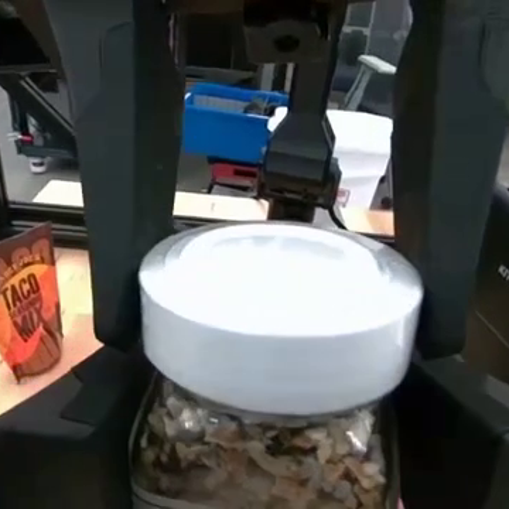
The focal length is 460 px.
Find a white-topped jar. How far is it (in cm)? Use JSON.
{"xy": [280, 301], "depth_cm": 6.2}
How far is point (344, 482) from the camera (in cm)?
6.2
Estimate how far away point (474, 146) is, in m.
0.067
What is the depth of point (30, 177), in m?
2.362
